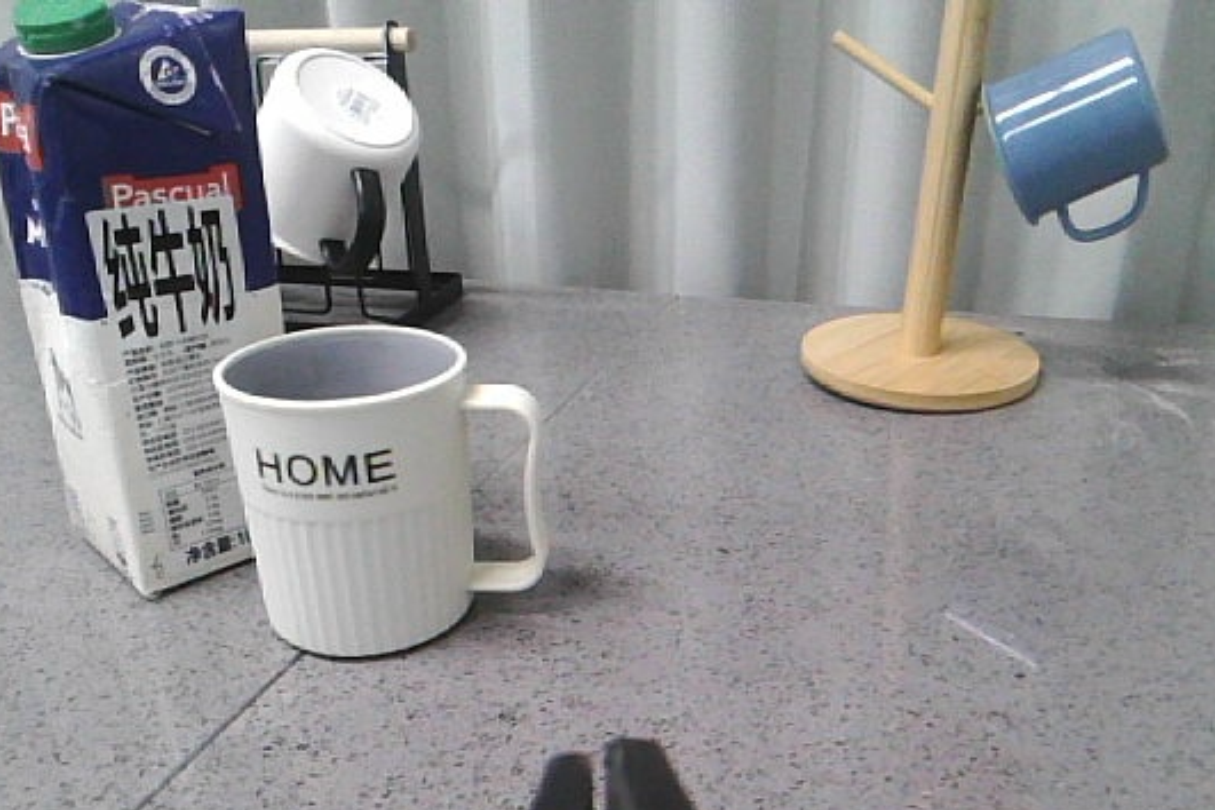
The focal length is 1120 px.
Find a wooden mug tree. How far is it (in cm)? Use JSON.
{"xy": [916, 360], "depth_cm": 61.7}
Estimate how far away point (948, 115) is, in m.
0.565
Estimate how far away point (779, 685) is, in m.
0.375
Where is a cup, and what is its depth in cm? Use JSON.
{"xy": [346, 417], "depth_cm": 34.5}
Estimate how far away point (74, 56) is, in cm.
35.3
